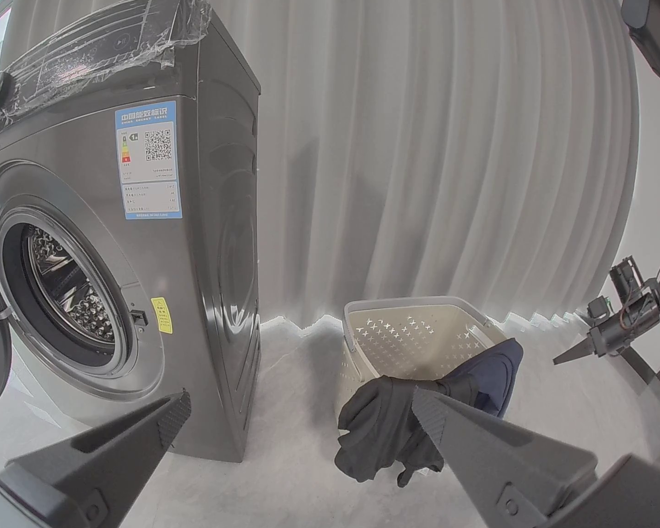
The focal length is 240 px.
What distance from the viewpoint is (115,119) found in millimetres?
146

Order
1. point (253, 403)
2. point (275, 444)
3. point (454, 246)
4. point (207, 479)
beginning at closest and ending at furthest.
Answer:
point (207, 479) < point (275, 444) < point (253, 403) < point (454, 246)

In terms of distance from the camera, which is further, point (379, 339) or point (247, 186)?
point (379, 339)

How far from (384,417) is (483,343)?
37.7 centimetres

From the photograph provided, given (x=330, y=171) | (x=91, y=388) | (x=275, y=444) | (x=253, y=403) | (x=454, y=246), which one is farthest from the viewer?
(x=454, y=246)

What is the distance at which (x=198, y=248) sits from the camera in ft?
0.739

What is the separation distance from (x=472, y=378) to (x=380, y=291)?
54.9cm

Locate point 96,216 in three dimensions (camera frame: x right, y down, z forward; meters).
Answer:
(-0.252, -0.056, 0.183)

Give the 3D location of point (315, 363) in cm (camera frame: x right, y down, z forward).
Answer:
(-4.9, 35.7, 81.4)

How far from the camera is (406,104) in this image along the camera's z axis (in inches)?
24.73

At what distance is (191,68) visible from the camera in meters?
0.155

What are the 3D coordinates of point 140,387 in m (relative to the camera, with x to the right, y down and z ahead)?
(-0.323, 0.215, 0.301)

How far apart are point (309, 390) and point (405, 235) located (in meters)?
0.640

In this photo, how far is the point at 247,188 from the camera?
44.9 cm

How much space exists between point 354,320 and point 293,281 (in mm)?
384

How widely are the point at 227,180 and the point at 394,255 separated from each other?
2.358 feet

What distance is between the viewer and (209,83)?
0.197 metres

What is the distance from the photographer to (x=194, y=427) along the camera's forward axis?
1.142ft

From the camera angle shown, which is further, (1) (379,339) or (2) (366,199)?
(2) (366,199)

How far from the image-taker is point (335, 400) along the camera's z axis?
61.0 centimetres

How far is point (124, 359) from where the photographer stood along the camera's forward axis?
0.269 meters

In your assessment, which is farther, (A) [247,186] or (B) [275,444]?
(B) [275,444]

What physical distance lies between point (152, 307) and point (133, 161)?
0.549 ft
